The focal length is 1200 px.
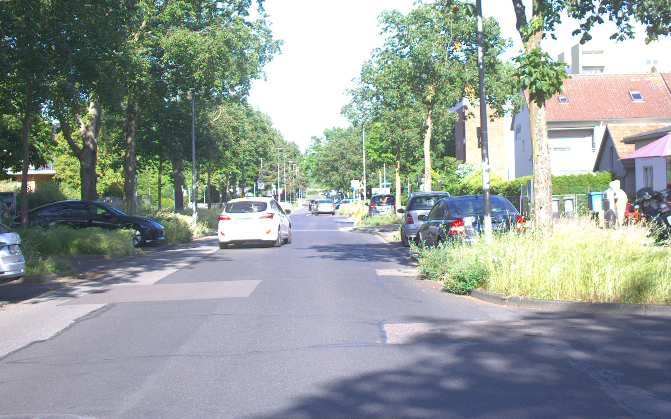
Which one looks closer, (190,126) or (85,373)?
(85,373)

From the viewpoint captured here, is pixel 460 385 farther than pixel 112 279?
No

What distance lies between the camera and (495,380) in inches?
365

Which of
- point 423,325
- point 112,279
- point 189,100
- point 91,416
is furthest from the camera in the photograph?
point 189,100

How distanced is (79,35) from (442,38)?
14.8 metres

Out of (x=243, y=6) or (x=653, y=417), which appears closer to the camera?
(x=653, y=417)

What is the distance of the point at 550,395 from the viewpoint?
870 cm

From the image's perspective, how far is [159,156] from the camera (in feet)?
184

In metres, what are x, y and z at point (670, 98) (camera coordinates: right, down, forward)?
(22.33, -7.04, 79.40)

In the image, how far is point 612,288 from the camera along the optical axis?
14.9 metres

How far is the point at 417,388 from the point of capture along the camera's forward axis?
354 inches

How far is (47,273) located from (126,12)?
667cm

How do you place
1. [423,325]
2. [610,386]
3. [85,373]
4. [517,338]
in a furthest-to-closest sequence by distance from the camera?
[423,325] → [517,338] → [85,373] → [610,386]

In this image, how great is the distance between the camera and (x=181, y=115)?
5755cm

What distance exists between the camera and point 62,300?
18146 mm

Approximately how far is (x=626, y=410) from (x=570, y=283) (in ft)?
24.6

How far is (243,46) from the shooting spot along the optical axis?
3906cm

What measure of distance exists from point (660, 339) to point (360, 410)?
181 inches

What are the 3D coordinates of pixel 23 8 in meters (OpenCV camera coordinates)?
(-6.15, -3.89, 23.81)

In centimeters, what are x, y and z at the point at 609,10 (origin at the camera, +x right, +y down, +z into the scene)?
(460, -323, 1993)

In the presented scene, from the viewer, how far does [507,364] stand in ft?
33.5

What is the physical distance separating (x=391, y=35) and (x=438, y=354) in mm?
30470

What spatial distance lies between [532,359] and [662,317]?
423 cm
